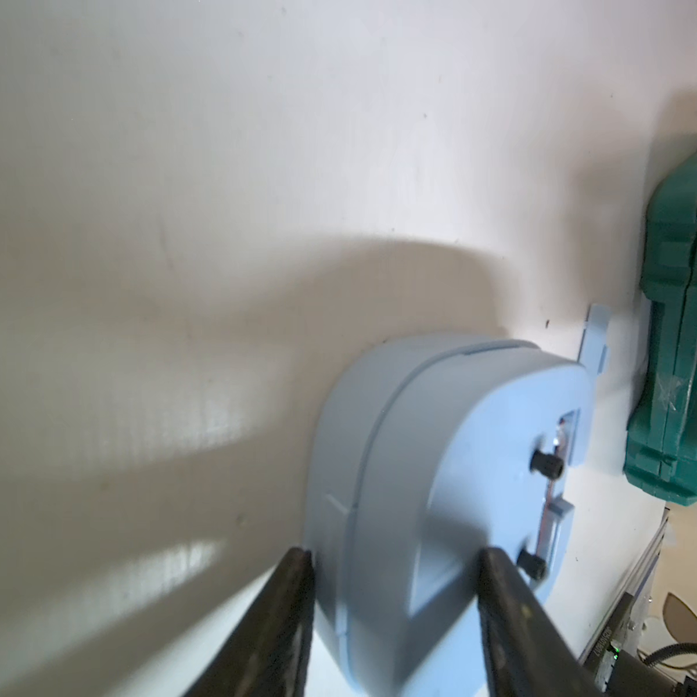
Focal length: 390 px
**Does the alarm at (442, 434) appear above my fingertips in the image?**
yes

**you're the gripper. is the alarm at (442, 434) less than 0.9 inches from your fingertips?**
no

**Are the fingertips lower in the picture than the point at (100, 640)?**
no

